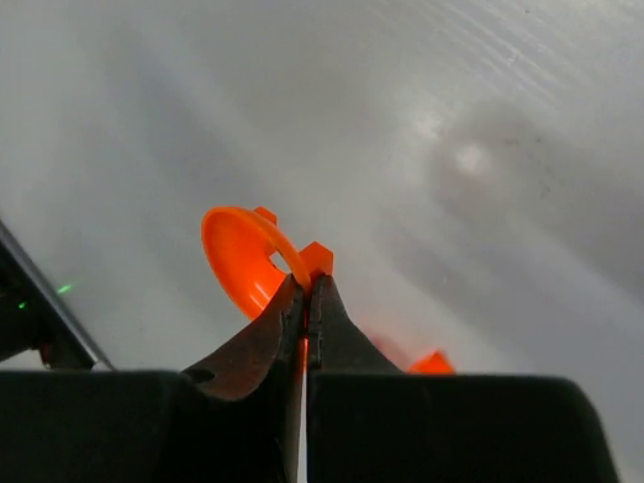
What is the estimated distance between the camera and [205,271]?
0.300 metres

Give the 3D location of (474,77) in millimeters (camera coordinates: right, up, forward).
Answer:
(53, 57, 164)

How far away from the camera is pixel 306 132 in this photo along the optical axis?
0.216 m

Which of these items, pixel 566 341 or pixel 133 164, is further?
pixel 133 164

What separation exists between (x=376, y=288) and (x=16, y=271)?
42.6 cm

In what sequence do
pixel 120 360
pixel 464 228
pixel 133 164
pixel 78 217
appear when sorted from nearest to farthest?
1. pixel 464 228
2. pixel 133 164
3. pixel 78 217
4. pixel 120 360

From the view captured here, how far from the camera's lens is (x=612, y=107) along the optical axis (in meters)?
0.143

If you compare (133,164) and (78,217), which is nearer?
(133,164)

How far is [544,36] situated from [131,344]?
0.367 metres

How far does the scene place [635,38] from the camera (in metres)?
0.134

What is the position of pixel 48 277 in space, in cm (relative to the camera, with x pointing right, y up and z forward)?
(-25.8, -3.4, 45.9)

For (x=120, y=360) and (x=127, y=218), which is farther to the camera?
(x=120, y=360)

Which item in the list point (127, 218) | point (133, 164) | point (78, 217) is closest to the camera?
point (133, 164)

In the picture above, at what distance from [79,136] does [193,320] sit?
0.499 ft

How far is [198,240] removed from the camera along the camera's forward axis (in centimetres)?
29.4

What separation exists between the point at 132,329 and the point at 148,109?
189 mm

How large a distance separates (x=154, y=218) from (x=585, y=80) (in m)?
0.256

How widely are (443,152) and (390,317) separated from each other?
0.082 m

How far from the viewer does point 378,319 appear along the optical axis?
229mm

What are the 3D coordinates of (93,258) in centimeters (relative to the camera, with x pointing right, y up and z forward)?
(-18.2, -1.3, 38.6)

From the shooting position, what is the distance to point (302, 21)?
0.197m

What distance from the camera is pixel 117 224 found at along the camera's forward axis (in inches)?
13.59

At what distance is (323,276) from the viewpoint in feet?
0.467
